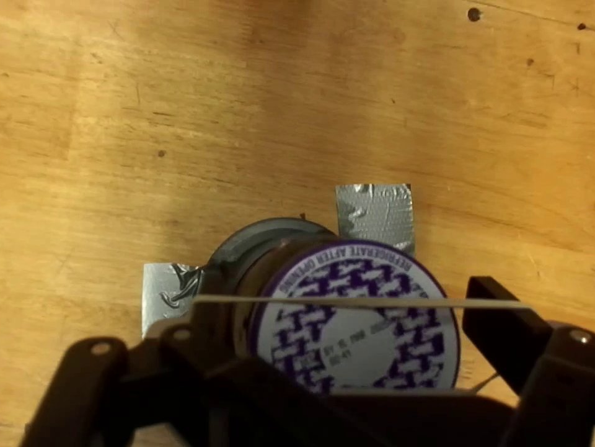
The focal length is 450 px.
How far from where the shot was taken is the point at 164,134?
0.27 metres

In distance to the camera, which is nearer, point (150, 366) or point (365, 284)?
point (150, 366)

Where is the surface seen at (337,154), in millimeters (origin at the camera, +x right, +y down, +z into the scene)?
(24, -43, 285)

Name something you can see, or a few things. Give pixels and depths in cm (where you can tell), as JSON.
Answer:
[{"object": "lid", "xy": [362, 338], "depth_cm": 14.2}, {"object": "rubber band", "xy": [357, 302]}]

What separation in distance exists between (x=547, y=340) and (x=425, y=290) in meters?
0.04

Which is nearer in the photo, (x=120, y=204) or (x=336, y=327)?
(x=336, y=327)

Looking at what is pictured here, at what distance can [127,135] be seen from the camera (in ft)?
0.86

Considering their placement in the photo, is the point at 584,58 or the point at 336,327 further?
the point at 584,58

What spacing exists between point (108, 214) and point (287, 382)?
0.20 m

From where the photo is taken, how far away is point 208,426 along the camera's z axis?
9.8cm

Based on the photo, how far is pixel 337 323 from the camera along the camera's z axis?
14.2cm

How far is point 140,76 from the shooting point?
265 mm

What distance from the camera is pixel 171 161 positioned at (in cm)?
26.4

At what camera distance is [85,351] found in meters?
0.10

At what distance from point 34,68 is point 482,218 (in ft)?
0.94

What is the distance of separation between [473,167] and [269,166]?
0.432ft

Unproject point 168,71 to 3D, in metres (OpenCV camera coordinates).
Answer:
(-0.078, -0.091, 0.268)

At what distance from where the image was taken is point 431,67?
11.88 inches
